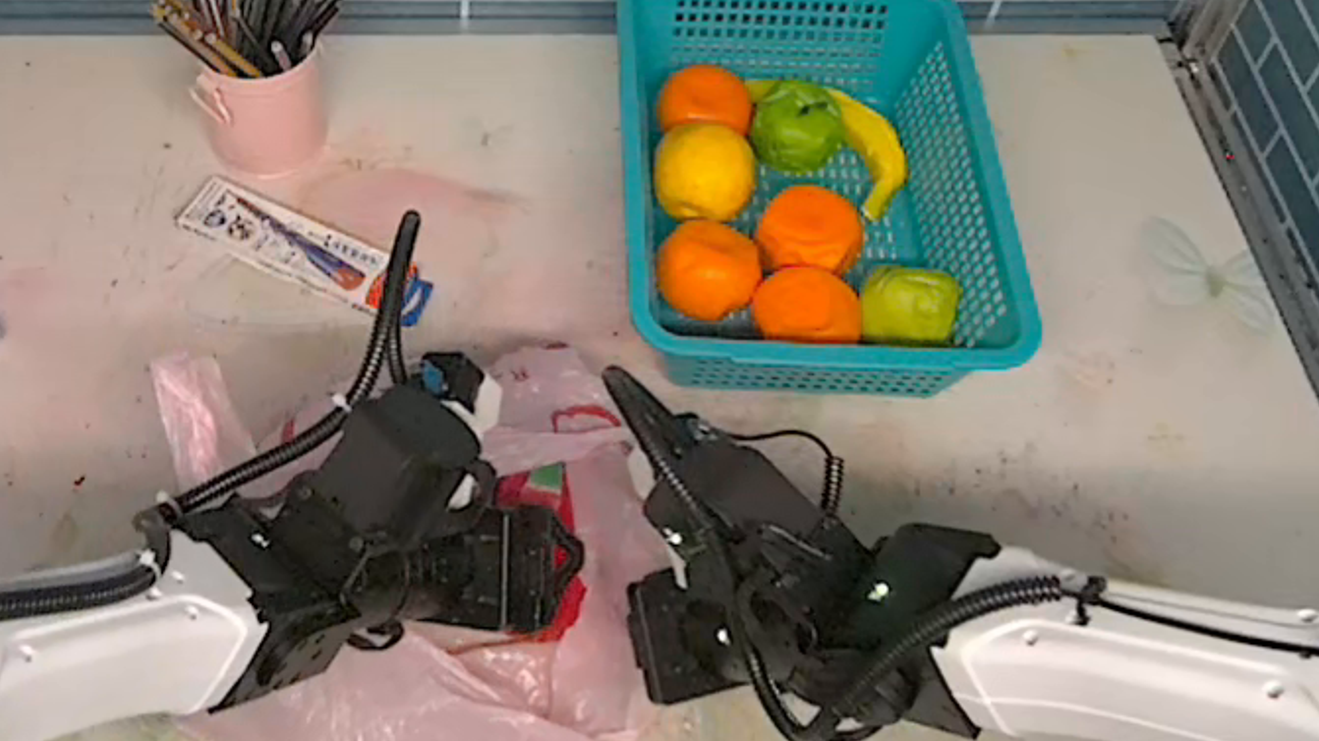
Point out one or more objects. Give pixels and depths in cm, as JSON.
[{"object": "green pepper in basket", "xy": [799, 120], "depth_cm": 109.7}, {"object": "pink pencil cup", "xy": [262, 126], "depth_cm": 108.1}]
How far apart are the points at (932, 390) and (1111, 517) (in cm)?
13.7
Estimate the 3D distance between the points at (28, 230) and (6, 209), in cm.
2.9
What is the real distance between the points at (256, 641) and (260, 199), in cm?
52.2
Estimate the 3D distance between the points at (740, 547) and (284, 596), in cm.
20.8
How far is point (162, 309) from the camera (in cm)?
107.0
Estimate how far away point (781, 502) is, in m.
0.684
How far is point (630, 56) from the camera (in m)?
1.089
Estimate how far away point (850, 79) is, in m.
1.173
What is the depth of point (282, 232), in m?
1.084
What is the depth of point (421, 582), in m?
0.750
